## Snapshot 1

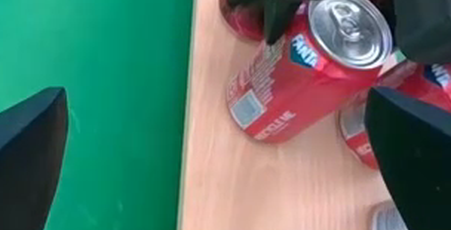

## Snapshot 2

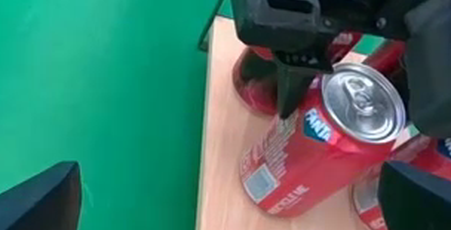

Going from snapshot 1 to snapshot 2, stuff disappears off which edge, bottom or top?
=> bottom
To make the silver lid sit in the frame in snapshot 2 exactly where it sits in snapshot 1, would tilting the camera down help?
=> yes
